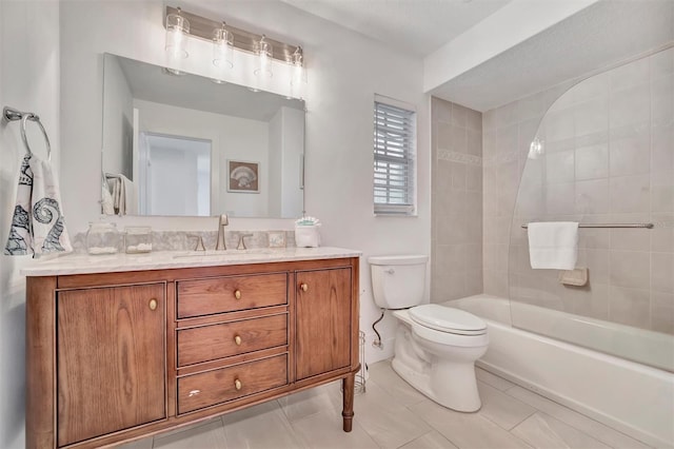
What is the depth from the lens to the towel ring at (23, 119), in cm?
91.5
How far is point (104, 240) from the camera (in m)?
1.40
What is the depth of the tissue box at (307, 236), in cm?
180.3
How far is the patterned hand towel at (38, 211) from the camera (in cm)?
92.2
